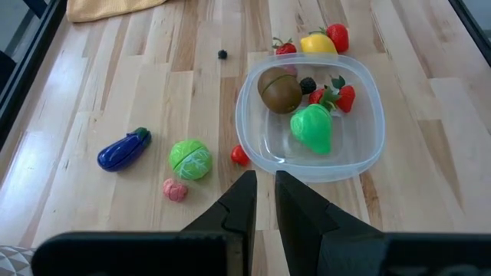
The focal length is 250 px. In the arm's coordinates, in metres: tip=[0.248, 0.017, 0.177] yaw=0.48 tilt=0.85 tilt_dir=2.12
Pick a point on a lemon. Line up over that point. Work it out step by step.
Lemon: at (318, 44)
Spot straight below the gripper: (271, 239)
Offset right in the image ≈ 0.083 m
Offset up in the image ≈ 0.266 m
Image right, in the arm's axes = (cos(yaw), sin(yaw)) = (cos(0.48), sin(0.48)) = (0.887, 0.462)
Image up, in the arm's axes = (-sin(yaw), cos(yaw)) = (-0.462, 0.887)
Move = offset right · image right + offset up · image up = 0.083 · (0.887, 0.462) + 0.266 · (-0.462, 0.887) = (-0.049, 0.274) m
New position = tip + move = (0.248, 0.017) + (-0.049, 0.274) = (0.199, 0.291) m
Length of the move = √((-0.049)² + 0.274²) = 0.278 m
Lined up already (within 0.02 m)? 0.278 ≥ 0.02, so no
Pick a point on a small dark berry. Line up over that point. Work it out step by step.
Small dark berry: at (222, 54)
Spot straight below the gripper: (271, 239)
Offset right in the image ≈ -0.064 m
Offset up in the image ≈ 0.276 m
Image right, in the arm's axes = (cos(yaw), sin(yaw)) = (cos(0.48), sin(0.48)) = (0.887, 0.462)
Image up, in the arm's axes = (-sin(yaw), cos(yaw)) = (-0.462, 0.887)
Move = offset right · image right + offset up · image up = -0.064 · (0.887, 0.462) + 0.276 · (-0.462, 0.887) = (-0.184, 0.215) m
New position = tip + move = (0.248, 0.017) + (-0.184, 0.215) = (0.064, 0.232) m
Length of the move = √((-0.184)² + 0.215²) = 0.283 m
Lined up already (within 0.02 m)? 0.283 ≥ 0.02, so no
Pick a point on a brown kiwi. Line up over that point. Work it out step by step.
Brown kiwi: at (279, 90)
Spot straight below the gripper: (271, 239)
Offset right in the image ≈ 0.020 m
Offset up in the image ≈ 0.177 m
Image right, in the arm's axes = (cos(yaw), sin(yaw)) = (cos(0.48), sin(0.48)) = (0.887, 0.462)
Image up, in the arm's axes = (-sin(yaw), cos(yaw)) = (-0.462, 0.887)
Move = offset right · image right + offset up · image up = 0.020 · (0.887, 0.462) + 0.177 · (-0.462, 0.887) = (-0.064, 0.166) m
New position = tip + move = (0.248, 0.017) + (-0.064, 0.166) = (0.184, 0.183) m
Length of the move = √((-0.064)² + 0.166²) = 0.178 m
Lined up already (within 0.02 m)? 0.178 ≥ 0.02, so no
